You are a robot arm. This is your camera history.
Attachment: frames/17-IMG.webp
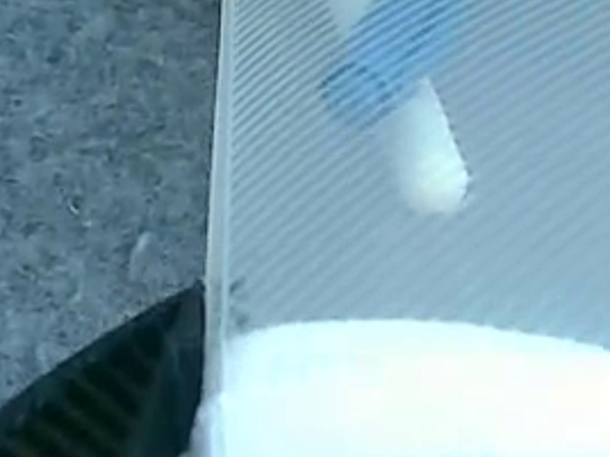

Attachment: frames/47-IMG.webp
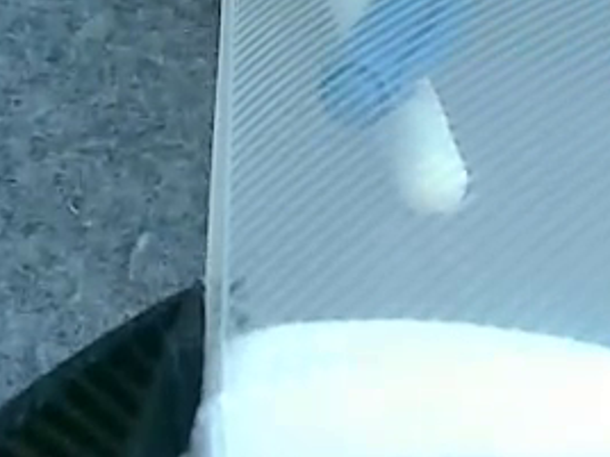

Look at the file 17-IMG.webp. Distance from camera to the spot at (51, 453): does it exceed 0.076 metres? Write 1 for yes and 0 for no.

1

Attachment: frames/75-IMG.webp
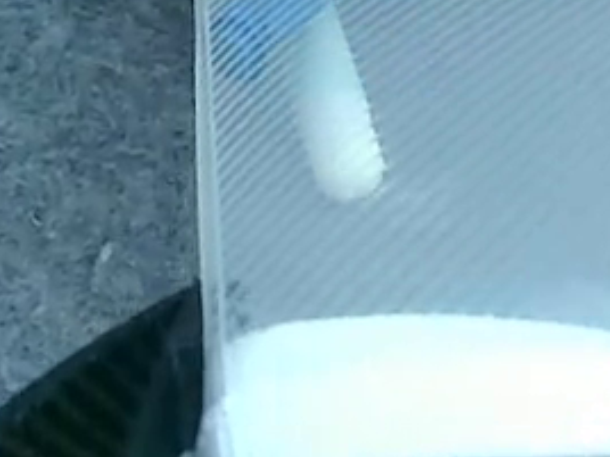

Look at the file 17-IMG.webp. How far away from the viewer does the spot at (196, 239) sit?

0.272 metres

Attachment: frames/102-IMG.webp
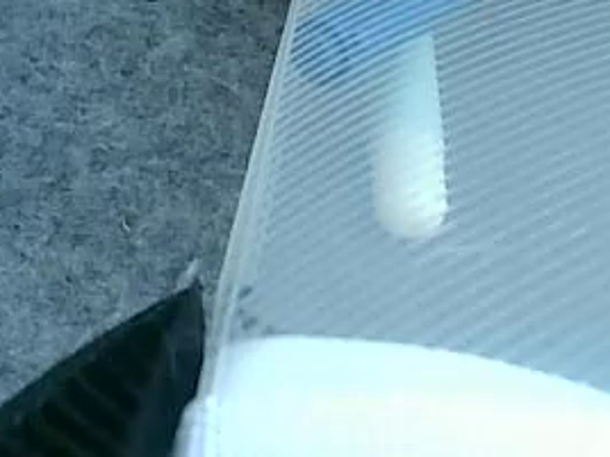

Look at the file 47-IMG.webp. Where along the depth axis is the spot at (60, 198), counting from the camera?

0.268 metres

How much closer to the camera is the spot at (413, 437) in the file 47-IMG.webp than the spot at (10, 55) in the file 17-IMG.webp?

0.159 metres

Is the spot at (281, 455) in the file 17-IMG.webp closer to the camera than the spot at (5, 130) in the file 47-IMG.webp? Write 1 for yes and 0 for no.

1

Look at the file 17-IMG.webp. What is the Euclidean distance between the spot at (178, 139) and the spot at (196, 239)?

0.027 metres

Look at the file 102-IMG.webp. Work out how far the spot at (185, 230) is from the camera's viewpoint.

0.268 metres

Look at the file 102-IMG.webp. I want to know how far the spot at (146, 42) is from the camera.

0.259 metres

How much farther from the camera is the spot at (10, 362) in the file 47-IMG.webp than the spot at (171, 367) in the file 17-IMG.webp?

0.154 metres

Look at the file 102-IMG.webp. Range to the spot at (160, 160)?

0.264 metres

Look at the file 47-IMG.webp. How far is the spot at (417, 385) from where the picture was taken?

0.109 metres

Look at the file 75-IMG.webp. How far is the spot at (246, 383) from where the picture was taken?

0.107 metres

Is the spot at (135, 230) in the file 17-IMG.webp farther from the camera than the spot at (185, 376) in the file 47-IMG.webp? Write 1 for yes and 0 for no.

1

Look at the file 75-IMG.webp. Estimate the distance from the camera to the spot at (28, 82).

0.259 metres

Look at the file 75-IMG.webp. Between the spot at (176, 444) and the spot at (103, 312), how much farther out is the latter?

0.152 metres

